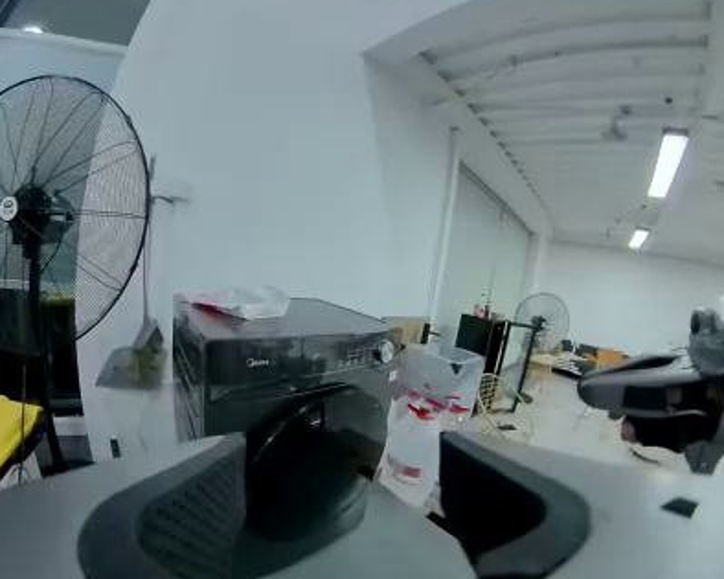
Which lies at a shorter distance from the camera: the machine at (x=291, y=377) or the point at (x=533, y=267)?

the machine at (x=291, y=377)

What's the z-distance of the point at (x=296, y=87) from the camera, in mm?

~1258 mm

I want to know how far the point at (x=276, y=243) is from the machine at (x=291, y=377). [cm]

~91.0 cm

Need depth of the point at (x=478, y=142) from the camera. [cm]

~261.7 cm

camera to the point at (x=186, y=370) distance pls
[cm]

~61.9 cm

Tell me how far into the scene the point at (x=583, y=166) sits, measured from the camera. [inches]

~103.8 in

